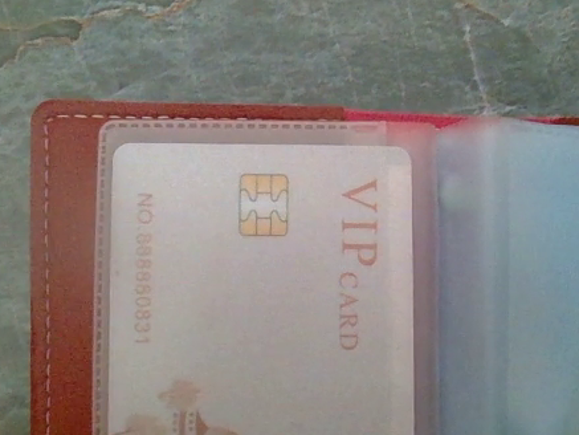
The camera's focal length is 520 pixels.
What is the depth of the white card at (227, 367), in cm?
9.5
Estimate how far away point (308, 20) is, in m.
0.105
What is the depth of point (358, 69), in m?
0.105
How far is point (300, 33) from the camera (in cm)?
10.5
